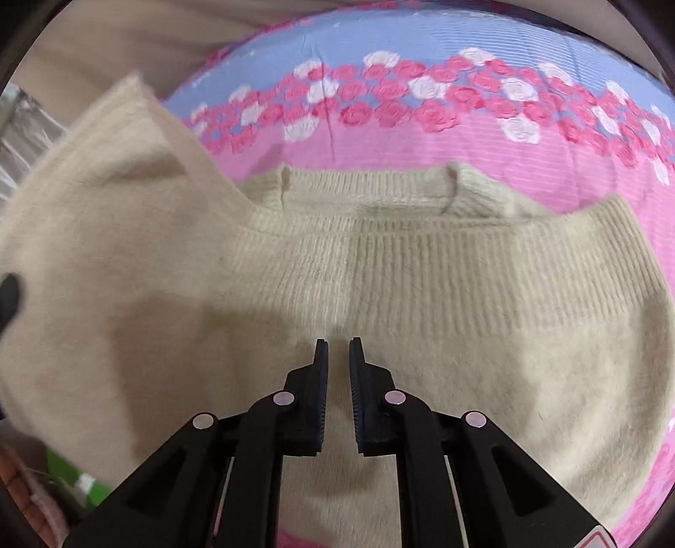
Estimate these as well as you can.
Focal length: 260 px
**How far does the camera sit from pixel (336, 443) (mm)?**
107 millimeters

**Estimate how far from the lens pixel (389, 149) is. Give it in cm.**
17.6 centimeters

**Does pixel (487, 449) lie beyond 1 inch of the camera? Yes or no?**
yes

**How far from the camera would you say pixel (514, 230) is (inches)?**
5.0 inches

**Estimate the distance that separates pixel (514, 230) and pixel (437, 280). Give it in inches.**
2.4 inches

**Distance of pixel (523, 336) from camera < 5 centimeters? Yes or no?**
no

